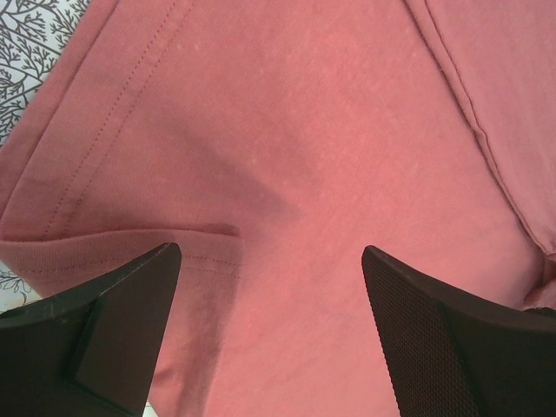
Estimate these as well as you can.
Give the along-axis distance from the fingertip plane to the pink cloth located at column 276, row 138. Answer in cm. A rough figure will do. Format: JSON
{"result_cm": 5}
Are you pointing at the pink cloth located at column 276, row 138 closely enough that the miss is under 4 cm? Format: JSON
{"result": true}
